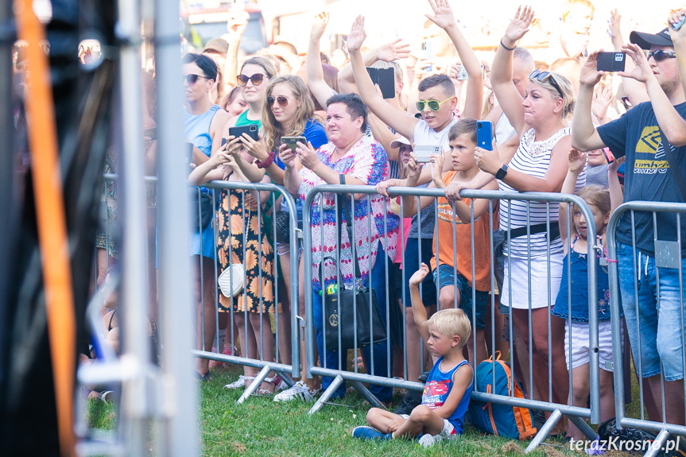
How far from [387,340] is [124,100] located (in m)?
7.49

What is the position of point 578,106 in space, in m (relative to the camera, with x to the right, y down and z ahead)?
(1.29, -0.67, 8.95)

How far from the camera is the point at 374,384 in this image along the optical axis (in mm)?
10586

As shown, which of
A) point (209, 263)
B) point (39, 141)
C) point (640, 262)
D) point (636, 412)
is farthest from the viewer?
point (209, 263)

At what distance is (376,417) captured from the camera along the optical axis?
9102mm

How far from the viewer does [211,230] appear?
11648 millimetres

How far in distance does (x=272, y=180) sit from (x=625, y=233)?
3.57 m

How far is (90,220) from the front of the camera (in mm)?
2760

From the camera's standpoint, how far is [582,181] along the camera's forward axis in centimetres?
966

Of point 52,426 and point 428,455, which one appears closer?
point 52,426

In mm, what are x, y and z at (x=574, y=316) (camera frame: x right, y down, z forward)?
(1256, 479, 8859)

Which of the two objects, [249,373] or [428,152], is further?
[249,373]

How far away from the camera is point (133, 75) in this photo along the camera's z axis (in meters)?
2.75

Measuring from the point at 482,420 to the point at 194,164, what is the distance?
3.55m

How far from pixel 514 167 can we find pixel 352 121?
4.67ft

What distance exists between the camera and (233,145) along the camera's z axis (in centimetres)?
1068

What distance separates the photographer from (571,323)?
8734mm

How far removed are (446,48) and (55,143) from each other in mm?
19167

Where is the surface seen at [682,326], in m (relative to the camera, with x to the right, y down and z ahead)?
(1.63, 0.47, 7.85)

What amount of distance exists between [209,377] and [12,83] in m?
9.50

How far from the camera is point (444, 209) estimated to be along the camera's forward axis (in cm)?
999

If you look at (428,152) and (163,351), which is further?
(428,152)

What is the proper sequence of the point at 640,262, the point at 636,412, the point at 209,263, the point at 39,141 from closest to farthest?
the point at 39,141
the point at 640,262
the point at 636,412
the point at 209,263
